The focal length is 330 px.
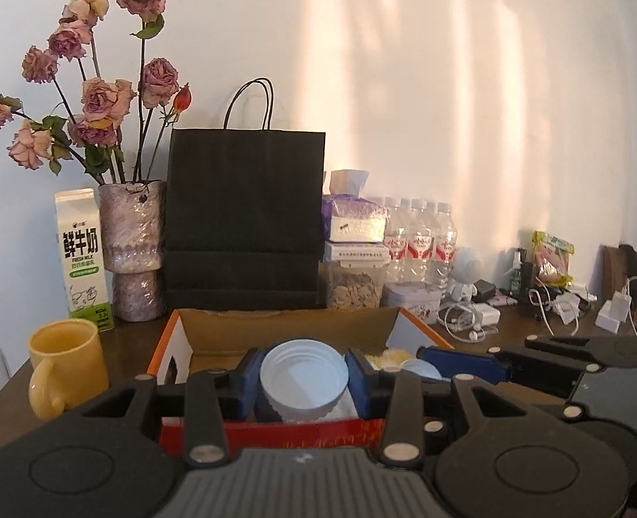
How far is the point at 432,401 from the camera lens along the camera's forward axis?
0.294ft

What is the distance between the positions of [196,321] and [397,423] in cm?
40.4

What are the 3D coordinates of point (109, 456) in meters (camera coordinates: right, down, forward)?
(-0.041, 0.039, 0.048)

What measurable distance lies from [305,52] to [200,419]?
0.684 m

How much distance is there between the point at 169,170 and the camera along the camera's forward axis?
0.482m

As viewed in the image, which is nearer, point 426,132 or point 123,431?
point 123,431

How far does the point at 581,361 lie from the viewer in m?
0.120

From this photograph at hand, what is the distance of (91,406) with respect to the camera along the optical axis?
0.067 metres

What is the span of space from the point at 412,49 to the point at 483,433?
77.6cm

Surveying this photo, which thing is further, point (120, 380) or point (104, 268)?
point (104, 268)

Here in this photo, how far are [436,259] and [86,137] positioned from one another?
0.684 meters

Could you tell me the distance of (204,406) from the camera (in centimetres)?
7.5

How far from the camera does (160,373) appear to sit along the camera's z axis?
28.8 cm

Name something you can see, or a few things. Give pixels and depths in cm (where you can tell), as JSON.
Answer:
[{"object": "yellow mug", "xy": [67, 365], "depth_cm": 26.5}, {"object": "large white lid", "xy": [303, 370]}, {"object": "black paper bag", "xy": [243, 218], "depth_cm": 52.2}, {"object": "vase", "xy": [134, 249], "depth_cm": 48.1}, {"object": "open cardboard box", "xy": [289, 329], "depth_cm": 45.7}, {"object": "milk carton", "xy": [83, 257], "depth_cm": 42.5}]

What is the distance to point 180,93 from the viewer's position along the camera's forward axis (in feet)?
1.180

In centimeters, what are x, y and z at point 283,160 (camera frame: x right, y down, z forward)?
(-5.4, -15.7, 51.2)

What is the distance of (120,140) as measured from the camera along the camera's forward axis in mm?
411

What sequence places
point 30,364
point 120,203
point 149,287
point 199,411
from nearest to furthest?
point 199,411 → point 30,364 → point 120,203 → point 149,287
